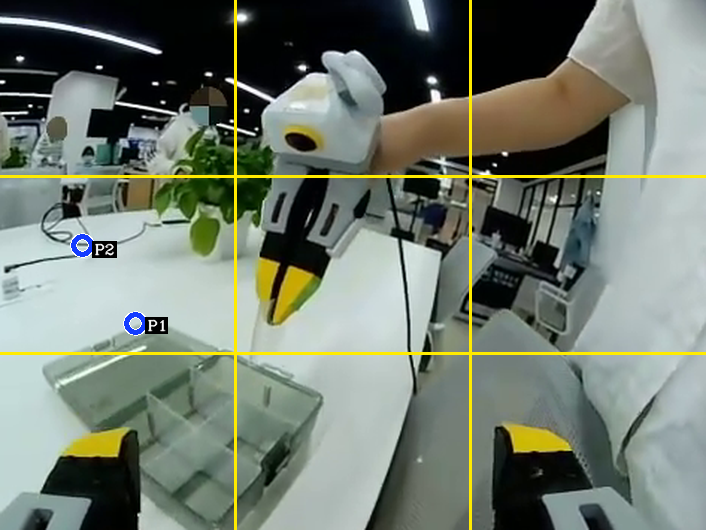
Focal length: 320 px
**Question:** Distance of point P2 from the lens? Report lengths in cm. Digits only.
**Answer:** 58.0

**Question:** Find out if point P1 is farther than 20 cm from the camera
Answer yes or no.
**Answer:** yes

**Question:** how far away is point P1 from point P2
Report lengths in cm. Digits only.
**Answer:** 45.8

